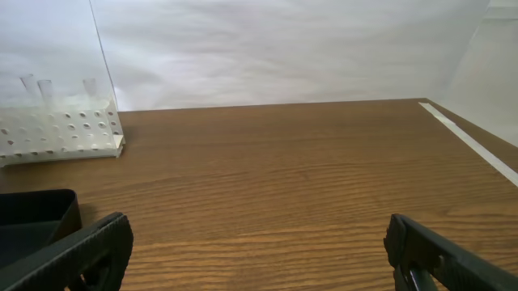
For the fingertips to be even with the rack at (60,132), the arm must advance 29.1 cm.
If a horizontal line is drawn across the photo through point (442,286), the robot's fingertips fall above it.
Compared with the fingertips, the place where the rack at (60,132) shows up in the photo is higher.
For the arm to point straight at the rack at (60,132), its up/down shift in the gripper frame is 9.9 cm down.
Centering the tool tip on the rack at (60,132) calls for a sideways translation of 31.2 cm to the left.
